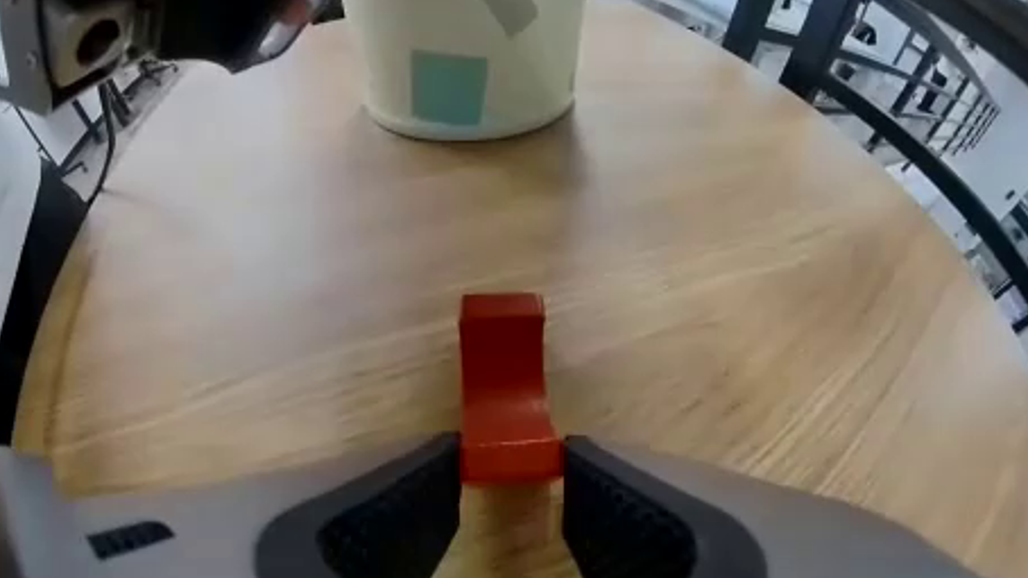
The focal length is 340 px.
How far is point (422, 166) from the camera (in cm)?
21.6
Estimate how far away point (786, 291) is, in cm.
16.8
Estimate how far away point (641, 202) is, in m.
0.203
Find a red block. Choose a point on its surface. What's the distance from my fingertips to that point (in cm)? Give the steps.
Where the fingertips would meet: pixel (493, 434), depth ≈ 10.7 cm
Red block: pixel (510, 440), depth ≈ 10.8 cm
Ahead = object depth - fingertip depth = 10.8 - 10.7 = 0.1 cm
Right of the fingertips ≈ 0.6 cm
Down from the fingertips ≈ 0.3 cm
Straight-line distance = sqrt(ahead^2 + right^2 + down^2) = sqrt(0.1^2 + 0.6^2 + 0.3^2) = 0.7 cm
